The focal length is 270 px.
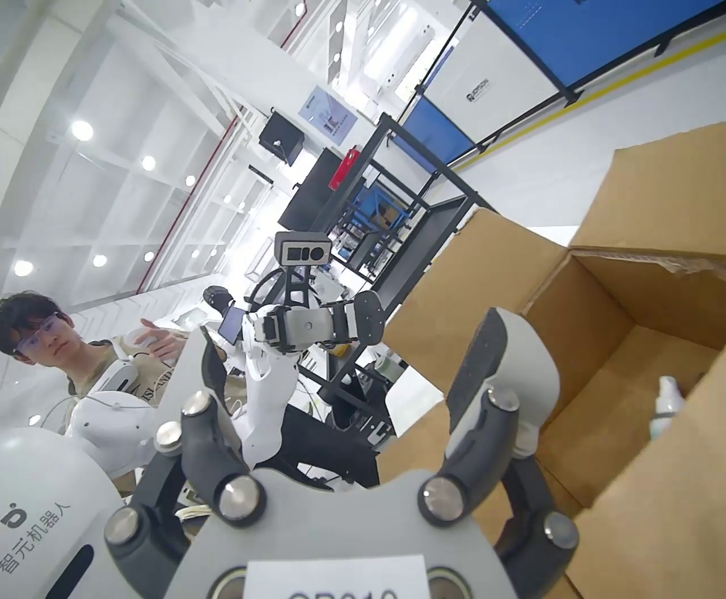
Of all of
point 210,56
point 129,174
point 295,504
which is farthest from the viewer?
point 129,174

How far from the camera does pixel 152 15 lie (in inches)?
96.62

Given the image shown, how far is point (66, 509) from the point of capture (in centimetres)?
25.4

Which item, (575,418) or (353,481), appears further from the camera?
(353,481)

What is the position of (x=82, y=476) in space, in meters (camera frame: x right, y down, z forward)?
(-0.315, 0.205, 0.297)

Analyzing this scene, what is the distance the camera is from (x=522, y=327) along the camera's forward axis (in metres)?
0.085

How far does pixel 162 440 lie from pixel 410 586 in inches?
2.71

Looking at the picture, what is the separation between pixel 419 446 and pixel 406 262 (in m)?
0.662

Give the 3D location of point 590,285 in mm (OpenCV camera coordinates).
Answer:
(279, -15, 312)

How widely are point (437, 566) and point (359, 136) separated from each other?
128.94 inches

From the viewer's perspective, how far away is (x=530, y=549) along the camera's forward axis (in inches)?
2.42

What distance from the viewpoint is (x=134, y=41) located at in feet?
9.028

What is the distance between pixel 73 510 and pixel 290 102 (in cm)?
336.8

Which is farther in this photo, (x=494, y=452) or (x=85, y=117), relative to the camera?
(x=85, y=117)

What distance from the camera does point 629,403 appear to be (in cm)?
29.8

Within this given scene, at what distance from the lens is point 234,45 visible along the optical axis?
2611 millimetres

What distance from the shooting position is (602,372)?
0.344 m

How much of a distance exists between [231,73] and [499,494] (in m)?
3.762

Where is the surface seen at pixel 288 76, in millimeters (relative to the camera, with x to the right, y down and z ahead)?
(-675, -2259, 2685)

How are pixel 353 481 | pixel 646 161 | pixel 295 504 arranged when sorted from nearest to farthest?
pixel 295 504 < pixel 646 161 < pixel 353 481

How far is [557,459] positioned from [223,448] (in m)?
0.423

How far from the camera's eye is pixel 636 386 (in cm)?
30.1

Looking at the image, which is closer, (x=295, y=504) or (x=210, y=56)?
(x=295, y=504)
